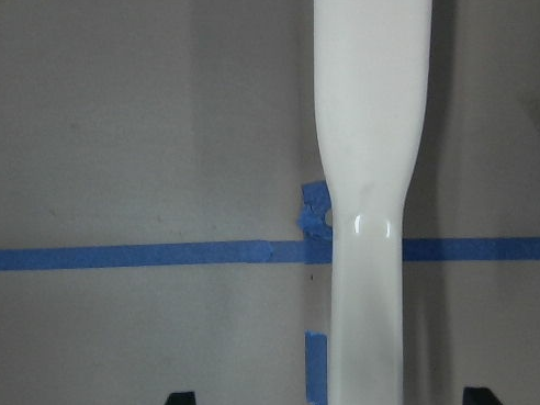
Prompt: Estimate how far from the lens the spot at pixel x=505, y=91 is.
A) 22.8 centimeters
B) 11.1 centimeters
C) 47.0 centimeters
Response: A

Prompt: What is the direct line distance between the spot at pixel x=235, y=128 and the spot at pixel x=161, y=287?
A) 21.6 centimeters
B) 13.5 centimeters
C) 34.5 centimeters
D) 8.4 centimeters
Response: D

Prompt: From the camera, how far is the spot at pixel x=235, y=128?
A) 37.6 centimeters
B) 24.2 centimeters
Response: B

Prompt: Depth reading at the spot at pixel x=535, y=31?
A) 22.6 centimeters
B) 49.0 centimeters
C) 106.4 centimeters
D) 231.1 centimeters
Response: A

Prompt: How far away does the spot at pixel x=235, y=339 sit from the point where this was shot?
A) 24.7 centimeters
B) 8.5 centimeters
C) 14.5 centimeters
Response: A

